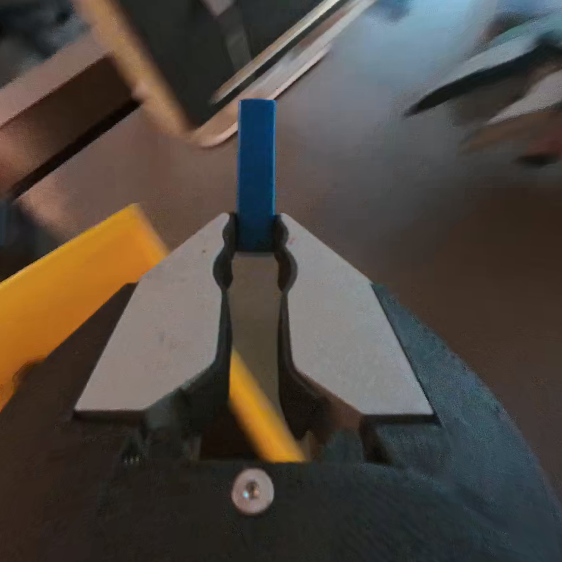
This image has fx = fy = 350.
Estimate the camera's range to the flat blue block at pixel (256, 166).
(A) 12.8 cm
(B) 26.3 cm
A
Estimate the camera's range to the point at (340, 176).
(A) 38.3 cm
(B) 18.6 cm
A
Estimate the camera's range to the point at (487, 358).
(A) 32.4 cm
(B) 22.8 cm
A
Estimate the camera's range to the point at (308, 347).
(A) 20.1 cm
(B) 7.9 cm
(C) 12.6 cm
B
